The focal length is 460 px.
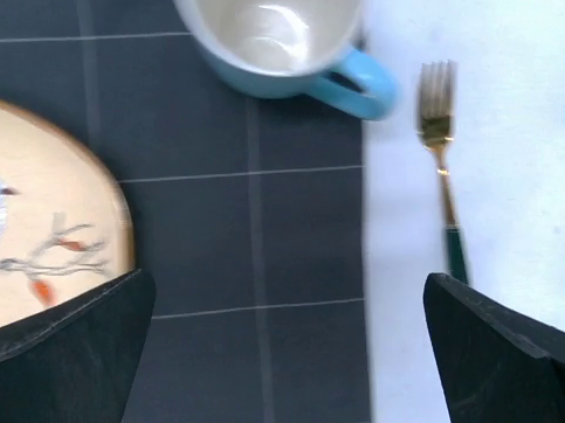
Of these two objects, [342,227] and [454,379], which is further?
[342,227]

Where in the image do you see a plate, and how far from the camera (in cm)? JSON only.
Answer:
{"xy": [6, 209], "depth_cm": 27.9}

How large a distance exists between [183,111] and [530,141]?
0.772 ft

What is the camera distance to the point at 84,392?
10.5 cm

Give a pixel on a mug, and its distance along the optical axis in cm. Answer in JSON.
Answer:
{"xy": [270, 12], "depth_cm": 29.3}

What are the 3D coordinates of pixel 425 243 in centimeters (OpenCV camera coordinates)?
(9.8, 2.2, 30.7)

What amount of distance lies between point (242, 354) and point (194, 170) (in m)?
0.12

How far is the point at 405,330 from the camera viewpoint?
0.31 metres

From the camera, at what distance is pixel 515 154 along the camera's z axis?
0.31 m

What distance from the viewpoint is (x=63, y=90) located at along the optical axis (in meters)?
0.29

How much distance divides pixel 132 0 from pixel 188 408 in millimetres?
258

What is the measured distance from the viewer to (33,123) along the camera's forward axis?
0.26m

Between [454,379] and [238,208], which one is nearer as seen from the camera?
[454,379]

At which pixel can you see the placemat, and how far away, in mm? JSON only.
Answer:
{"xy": [253, 292], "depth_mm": 297}

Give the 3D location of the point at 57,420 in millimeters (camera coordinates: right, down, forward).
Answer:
(-46, 43, 94)

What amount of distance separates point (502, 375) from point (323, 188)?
0.22 metres

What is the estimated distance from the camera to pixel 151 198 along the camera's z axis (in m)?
0.29

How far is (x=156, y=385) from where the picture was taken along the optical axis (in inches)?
11.57

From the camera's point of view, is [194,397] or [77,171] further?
[194,397]

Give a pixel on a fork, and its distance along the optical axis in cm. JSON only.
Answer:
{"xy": [439, 117], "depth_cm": 30.4}

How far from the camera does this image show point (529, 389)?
0.255 feet
